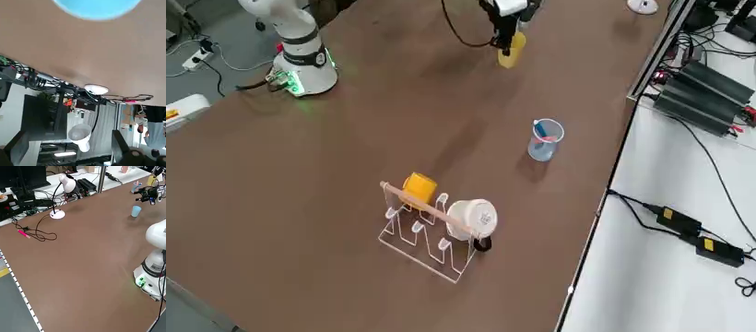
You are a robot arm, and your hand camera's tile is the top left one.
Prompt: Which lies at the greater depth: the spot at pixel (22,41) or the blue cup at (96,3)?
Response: The spot at pixel (22,41)

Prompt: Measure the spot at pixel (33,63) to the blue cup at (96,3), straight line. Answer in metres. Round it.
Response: 0.41m

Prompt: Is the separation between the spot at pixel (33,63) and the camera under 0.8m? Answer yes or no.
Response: Yes

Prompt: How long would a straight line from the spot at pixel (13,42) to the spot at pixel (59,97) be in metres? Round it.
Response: 0.80m

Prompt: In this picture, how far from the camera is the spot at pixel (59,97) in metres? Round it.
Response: 1.18m

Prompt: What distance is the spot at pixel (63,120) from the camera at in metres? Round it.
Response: 1.32m

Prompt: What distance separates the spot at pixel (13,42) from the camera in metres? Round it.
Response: 0.41m

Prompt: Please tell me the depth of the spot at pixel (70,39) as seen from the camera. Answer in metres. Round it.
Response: 0.34m

